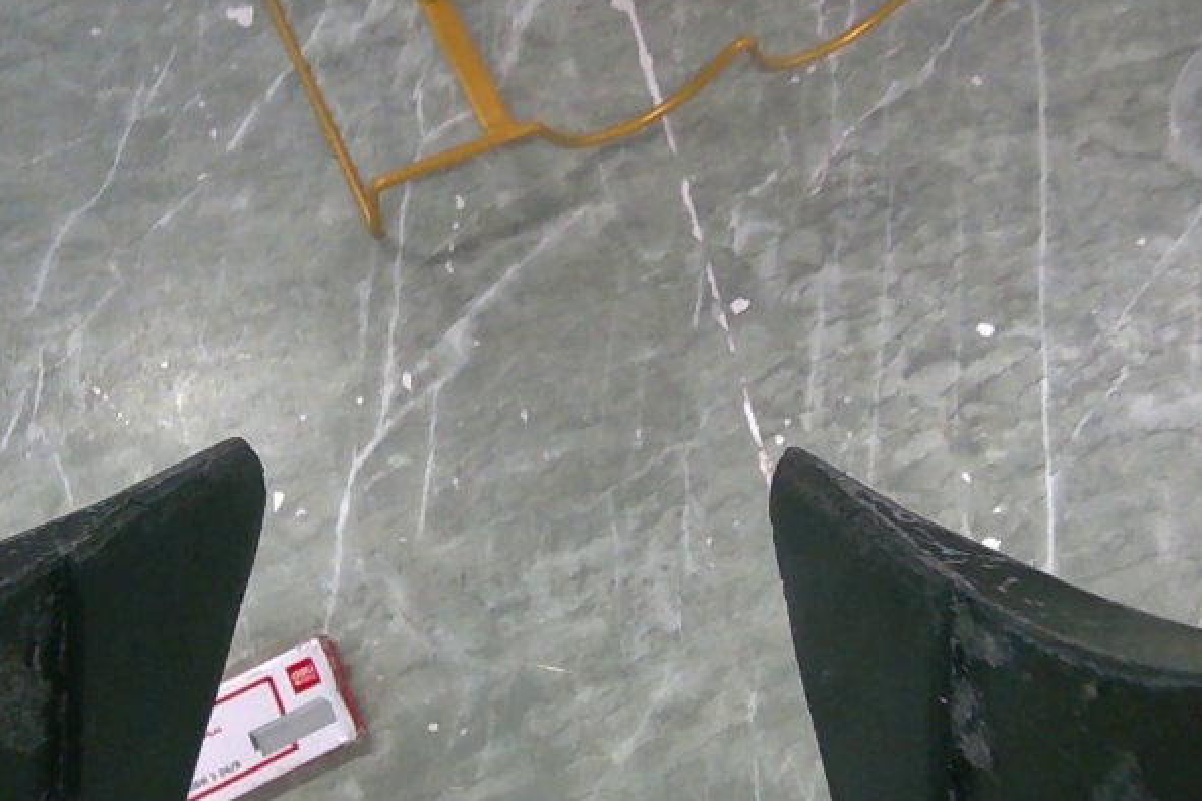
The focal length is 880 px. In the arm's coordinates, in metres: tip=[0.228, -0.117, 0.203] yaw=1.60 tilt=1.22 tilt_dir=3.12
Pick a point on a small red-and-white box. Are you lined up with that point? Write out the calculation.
Small red-and-white box: at (281, 730)
Going straight down, the gripper lands at: (470, 565)
Gap right in the image ≈ -0.063 m
Gap up in the image ≈ -0.057 m
Image right, in the arm's axes = (cos(yaw), sin(yaw)) = (cos(1.60), sin(1.60)) = (-0.029, 1.000)
Image up, in the arm's axes = (-sin(yaw), cos(yaw)) = (-1.000, -0.029)
Move = gap right × image right + gap up × image up = -0.063 × (-0.029, 1.000) + (-0.057) × (-1.000, -0.029) = (0.059, -0.061) m
Target = tip + move = (0.228, -0.117) + (0.059, -0.061) = (0.287, -0.178) m
Length of the move = √(0.059² + (-0.061)²) = 0.085 m
Lined up (within 0.02 m)? 0.085 ≥ 0.02, so no
